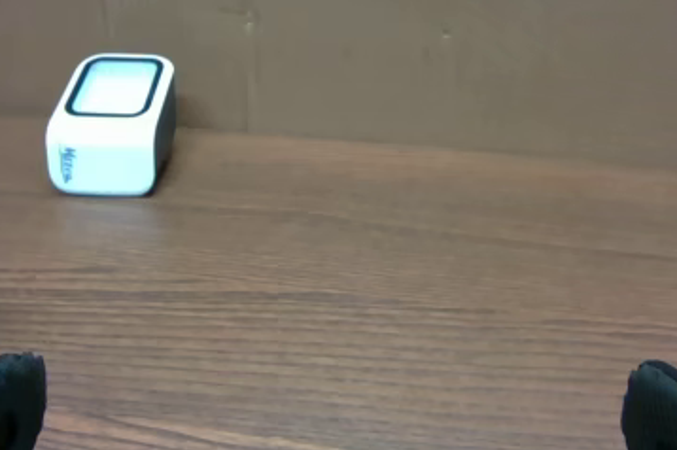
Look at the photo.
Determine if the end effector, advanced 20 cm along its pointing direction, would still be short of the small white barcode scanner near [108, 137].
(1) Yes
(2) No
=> (1) Yes
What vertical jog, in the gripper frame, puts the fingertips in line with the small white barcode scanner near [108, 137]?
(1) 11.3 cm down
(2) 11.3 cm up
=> (1) 11.3 cm down
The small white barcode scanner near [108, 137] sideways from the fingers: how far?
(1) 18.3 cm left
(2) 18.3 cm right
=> (1) 18.3 cm left
